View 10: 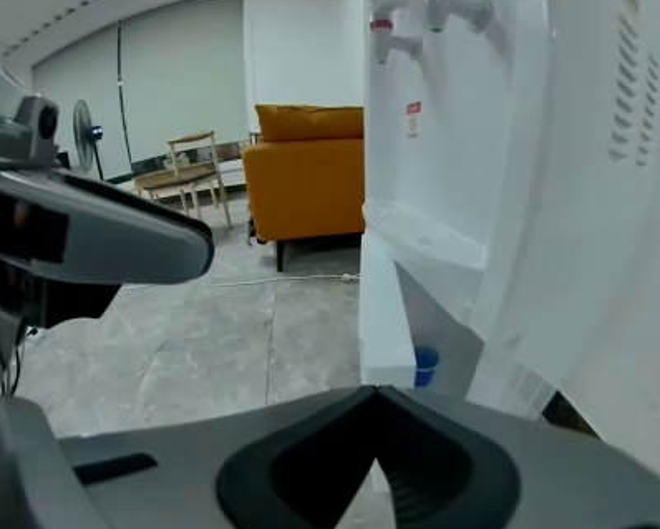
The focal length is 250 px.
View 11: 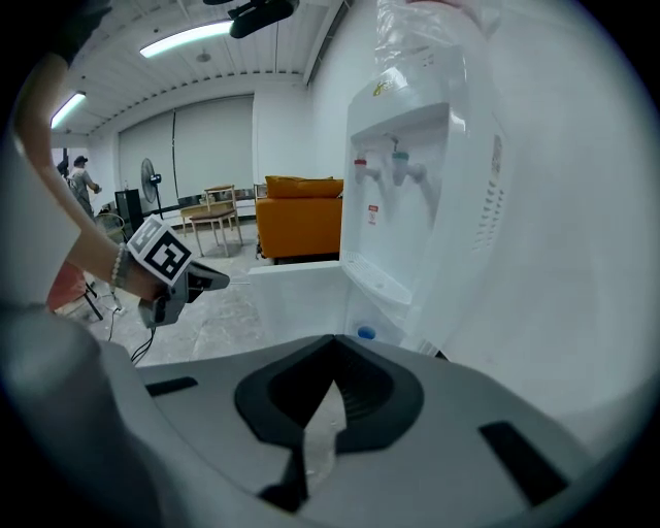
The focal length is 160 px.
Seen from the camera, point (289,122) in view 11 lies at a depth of 227 cm.
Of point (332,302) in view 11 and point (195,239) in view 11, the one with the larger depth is point (195,239) in view 11.
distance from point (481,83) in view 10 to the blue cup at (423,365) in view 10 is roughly 47 cm
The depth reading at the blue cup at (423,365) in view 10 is 46 cm.
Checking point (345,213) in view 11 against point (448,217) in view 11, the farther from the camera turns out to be point (345,213) in view 11.
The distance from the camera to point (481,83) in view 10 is 15 cm.
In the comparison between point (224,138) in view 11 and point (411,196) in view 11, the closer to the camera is point (411,196) in view 11.
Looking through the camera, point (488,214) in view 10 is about 18 cm away.
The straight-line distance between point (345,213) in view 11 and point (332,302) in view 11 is 31 cm.
